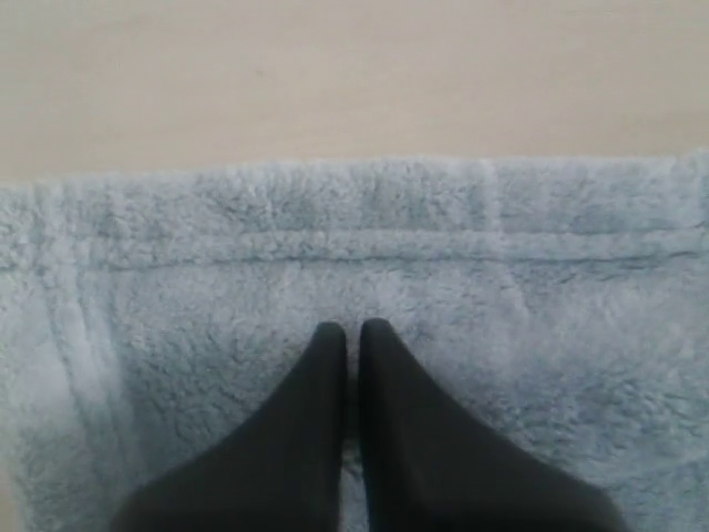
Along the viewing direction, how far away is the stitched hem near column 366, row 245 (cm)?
approx. 13.4 centimetres
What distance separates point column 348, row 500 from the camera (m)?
approx. 0.128 metres
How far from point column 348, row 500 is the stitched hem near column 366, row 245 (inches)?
approx. 2.3 inches
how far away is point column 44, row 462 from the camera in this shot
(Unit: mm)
approx. 128 millimetres
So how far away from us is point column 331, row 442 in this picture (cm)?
approx. 6.9 centimetres
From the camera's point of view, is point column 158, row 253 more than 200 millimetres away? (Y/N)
N
